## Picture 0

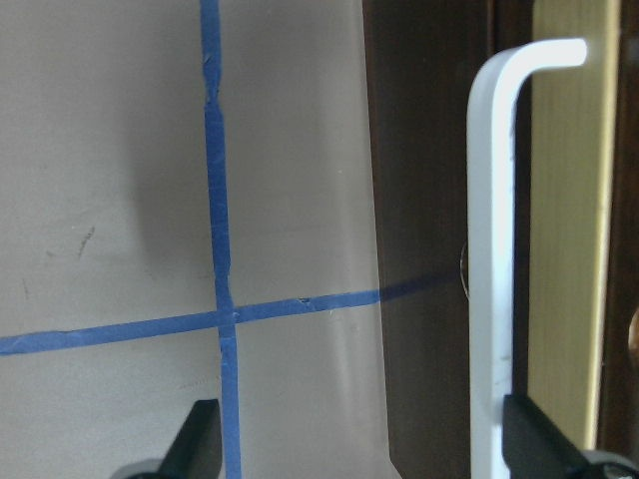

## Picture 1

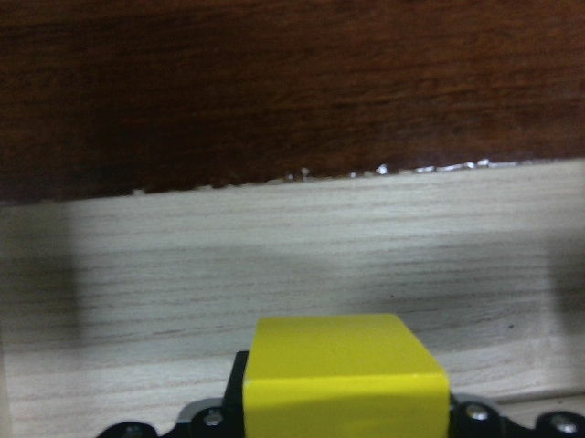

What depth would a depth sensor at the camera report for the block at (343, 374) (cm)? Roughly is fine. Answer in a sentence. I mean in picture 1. It's 11 cm away.
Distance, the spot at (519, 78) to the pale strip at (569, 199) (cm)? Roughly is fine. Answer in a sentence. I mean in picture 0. That's roughly 4 cm.
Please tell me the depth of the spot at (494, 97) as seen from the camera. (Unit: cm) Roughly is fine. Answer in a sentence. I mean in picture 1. That's 12 cm.
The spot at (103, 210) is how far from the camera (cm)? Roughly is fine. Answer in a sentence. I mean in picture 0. The camera is 26 cm from the spot at (103, 210).
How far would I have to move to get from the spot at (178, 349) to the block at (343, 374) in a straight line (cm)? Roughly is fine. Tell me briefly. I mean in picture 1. Best guess: 12 cm.
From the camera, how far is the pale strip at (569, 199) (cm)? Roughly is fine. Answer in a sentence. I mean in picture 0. The depth is 16 cm.
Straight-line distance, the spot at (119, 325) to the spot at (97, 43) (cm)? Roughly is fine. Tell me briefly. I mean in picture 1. Approximately 13 cm.
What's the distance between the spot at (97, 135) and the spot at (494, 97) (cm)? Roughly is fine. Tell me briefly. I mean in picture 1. Close to 11 cm.
